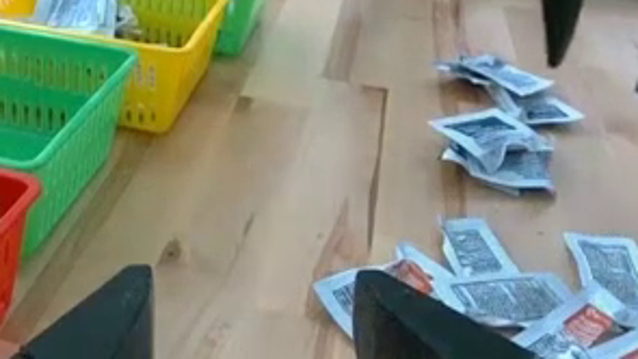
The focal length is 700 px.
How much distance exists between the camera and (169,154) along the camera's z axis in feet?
1.260

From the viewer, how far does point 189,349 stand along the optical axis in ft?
0.899

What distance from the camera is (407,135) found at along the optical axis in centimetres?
44.3

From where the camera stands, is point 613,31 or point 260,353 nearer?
point 260,353

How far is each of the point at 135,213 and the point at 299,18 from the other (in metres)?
0.288

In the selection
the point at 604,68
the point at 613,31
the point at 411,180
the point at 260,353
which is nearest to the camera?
the point at 260,353

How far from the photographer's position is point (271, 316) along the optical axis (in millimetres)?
296

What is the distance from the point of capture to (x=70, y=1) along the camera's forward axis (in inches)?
16.03

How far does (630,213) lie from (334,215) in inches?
6.47

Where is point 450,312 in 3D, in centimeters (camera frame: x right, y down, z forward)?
(1.6, 1.7, 9.2)

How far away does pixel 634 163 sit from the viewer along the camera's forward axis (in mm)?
457

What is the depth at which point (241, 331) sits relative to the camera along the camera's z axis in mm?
286

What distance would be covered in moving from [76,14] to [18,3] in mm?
101

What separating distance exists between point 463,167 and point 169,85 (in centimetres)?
17.5

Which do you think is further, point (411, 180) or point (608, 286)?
point (411, 180)

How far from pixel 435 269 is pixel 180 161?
0.146m

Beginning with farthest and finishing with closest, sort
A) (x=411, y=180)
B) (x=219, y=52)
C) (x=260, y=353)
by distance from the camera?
(x=219, y=52)
(x=411, y=180)
(x=260, y=353)

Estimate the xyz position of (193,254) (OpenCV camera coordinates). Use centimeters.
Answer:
(-5.9, 3.5, 32.1)

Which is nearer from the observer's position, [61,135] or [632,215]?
[61,135]

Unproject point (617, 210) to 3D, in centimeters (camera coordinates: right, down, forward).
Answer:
(15.7, 1.7, 40.9)

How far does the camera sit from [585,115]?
503mm

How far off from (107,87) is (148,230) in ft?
0.233

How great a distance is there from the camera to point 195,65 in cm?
41.5
